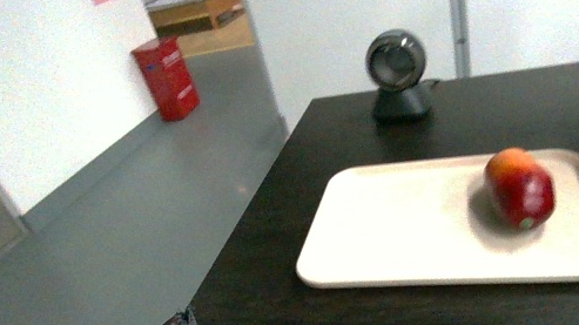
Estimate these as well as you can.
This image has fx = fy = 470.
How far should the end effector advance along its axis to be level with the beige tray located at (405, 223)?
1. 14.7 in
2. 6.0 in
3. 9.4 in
1. 14.7 in

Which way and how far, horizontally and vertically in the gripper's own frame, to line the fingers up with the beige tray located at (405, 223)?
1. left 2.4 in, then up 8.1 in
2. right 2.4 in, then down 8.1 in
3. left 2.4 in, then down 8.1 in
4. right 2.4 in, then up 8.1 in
2. right 2.4 in, then down 8.1 in

